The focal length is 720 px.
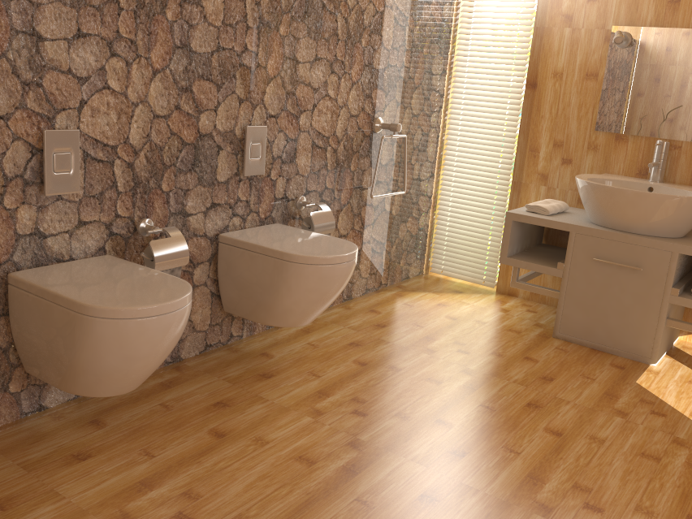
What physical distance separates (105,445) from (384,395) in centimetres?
103

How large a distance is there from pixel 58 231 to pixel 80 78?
48cm

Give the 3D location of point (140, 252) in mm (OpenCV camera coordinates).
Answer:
(-731, -26, 2549)

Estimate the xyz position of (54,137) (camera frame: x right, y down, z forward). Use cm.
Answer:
(-88, -37, 216)

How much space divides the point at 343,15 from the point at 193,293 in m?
1.41

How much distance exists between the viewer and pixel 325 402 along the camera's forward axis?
8.67 ft

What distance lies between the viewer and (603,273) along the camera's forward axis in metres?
3.35

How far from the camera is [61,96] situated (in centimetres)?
217

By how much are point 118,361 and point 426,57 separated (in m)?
2.56

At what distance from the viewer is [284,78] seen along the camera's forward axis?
9.76 feet

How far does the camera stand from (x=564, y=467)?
7.69 ft

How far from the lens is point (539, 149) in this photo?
393 centimetres

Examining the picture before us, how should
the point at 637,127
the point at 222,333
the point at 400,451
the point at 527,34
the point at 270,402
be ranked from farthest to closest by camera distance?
the point at 527,34
the point at 637,127
the point at 222,333
the point at 270,402
the point at 400,451

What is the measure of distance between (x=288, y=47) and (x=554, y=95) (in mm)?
1612

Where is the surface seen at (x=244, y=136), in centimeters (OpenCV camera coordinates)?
(-41, -49, 285)

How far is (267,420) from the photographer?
8.12 feet

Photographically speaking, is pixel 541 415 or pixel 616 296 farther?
pixel 616 296

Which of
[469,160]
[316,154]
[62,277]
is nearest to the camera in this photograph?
[62,277]

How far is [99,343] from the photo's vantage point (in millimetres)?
1973

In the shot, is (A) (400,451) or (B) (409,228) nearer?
(A) (400,451)

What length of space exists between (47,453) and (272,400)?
783mm

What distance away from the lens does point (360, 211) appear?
12.0 ft

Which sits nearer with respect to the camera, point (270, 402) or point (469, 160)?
point (270, 402)
